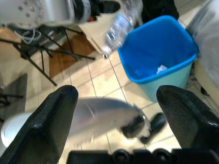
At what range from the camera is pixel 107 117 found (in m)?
0.30

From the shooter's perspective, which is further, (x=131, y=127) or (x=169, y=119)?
(x=131, y=127)

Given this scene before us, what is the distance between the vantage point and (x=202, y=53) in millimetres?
435

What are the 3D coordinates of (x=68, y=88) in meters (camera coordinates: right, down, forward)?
(-0.028, 0.005, 0.092)

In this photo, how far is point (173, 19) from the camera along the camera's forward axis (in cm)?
55.2

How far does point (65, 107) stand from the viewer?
77mm

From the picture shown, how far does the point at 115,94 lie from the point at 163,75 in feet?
1.59

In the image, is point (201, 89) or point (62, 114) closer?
point (62, 114)

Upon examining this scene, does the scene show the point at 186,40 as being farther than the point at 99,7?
Yes

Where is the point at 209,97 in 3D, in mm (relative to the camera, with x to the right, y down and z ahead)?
(489, 80, 680)

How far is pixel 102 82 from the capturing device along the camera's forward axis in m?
1.04

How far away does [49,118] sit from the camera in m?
0.06

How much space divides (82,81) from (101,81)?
0.674 ft

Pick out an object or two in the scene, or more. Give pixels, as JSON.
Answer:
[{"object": "bottle", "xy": [118, 25]}]

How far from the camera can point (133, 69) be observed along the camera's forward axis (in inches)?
27.58

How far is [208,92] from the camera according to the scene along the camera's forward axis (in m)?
0.53

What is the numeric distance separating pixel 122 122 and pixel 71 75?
3.342 feet

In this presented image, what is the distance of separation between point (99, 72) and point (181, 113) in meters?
1.05
